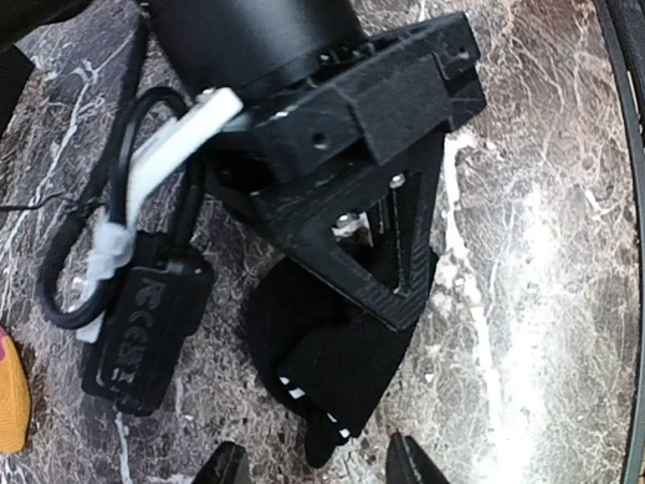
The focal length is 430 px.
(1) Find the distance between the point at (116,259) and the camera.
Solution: 9.2 centimetres.
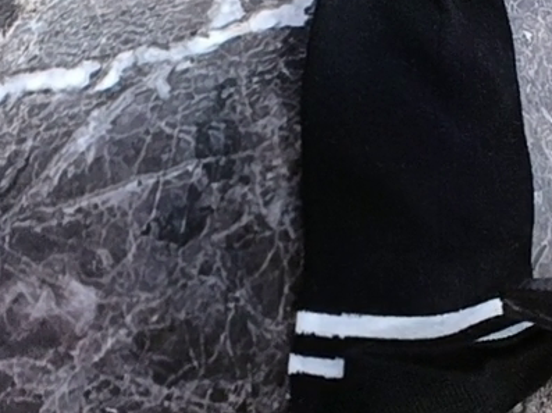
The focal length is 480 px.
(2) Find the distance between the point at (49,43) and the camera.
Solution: 9.5 centimetres.
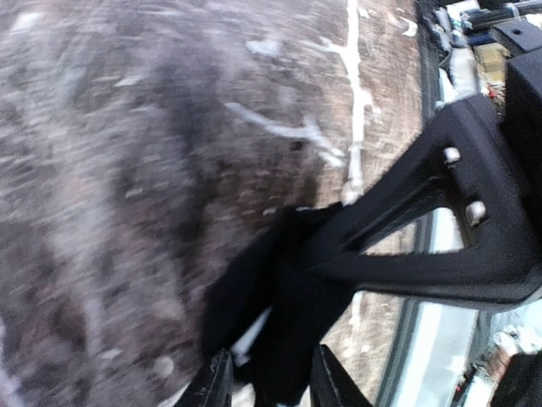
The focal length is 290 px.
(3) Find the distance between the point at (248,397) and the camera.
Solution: 10.7 centimetres.
